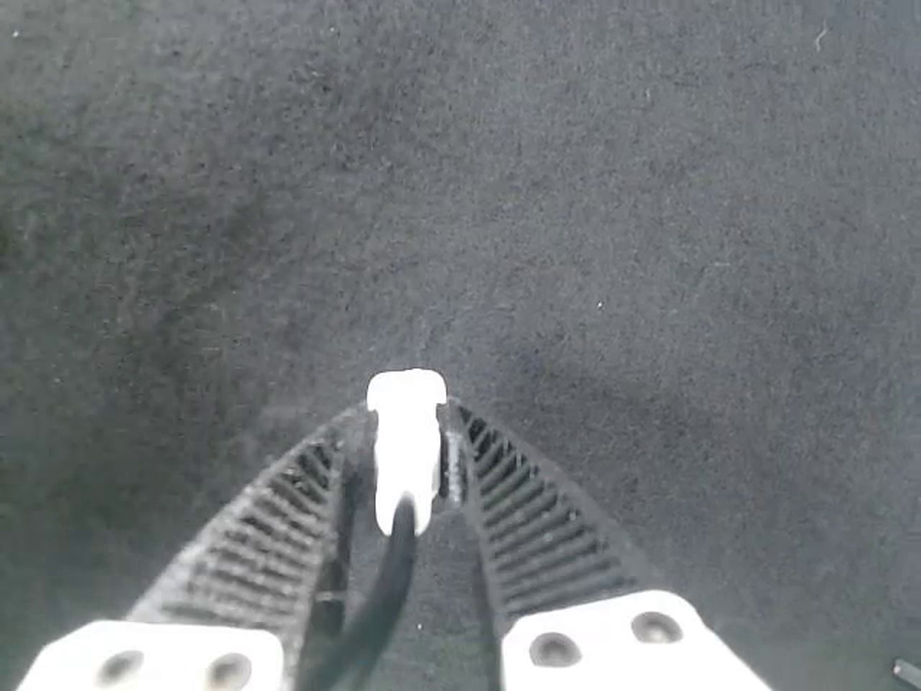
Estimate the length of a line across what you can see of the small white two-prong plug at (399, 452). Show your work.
True size ~ 1.2 cm
Endpoints: (374, 452), (439, 452)
Size in pixels = 439 - 374 = 65 px
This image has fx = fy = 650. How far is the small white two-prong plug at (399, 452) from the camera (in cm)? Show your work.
Distance from the camera = focal length * true size / size in pixels = 650 * 1.2 / 65 = 12.0 cm
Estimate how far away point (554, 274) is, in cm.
18.6
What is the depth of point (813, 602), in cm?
18.7
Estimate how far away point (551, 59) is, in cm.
19.0
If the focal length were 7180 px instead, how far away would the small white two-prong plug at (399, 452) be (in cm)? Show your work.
Distance from the camera = focal length * true size / size in pixels = 7180 * 1.2 / 65 = 132.6 cm
